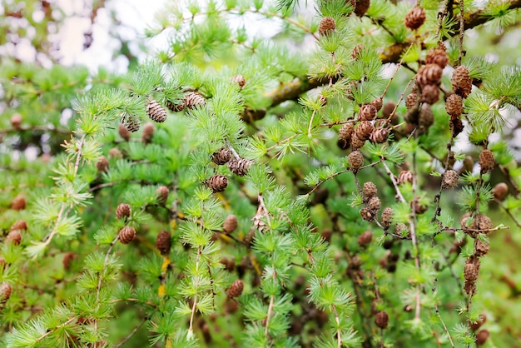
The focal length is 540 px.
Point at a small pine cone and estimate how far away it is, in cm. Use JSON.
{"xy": [461, 82], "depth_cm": 52.8}
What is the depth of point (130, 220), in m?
0.654
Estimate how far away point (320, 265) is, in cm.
52.1
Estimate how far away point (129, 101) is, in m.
0.552
